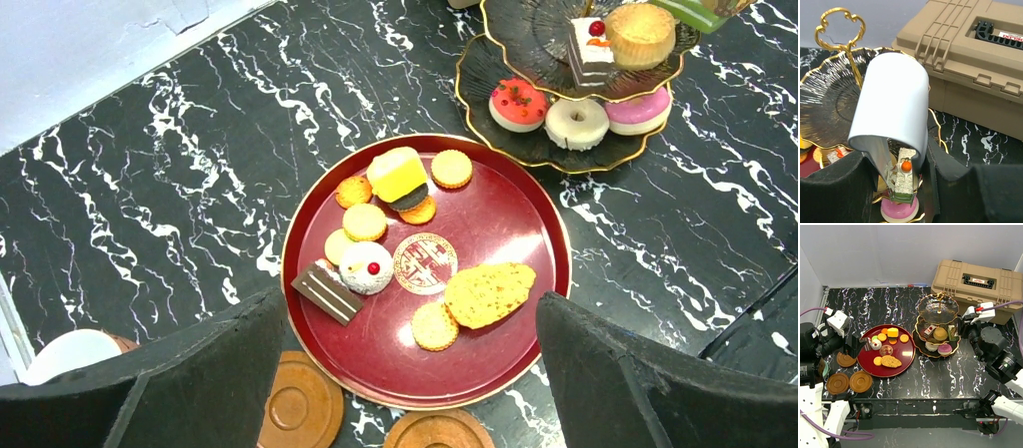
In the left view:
end effector approach offset of the chocolate layer slice seen at 325,291	160 millimetres
forward reach from the jaw tips to the round golden cake seen at 641,30	304 millimetres
gripper lateral delta to the red tray seen at 499,221	Right by 97 millimetres
